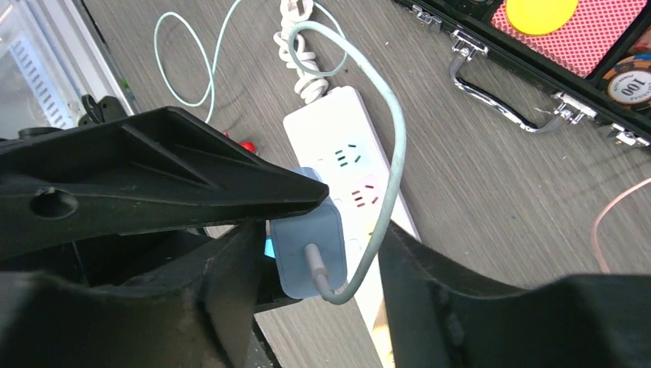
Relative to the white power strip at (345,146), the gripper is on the left.
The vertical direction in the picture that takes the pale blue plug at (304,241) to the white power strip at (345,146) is up.
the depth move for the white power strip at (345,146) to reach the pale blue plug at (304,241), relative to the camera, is closer
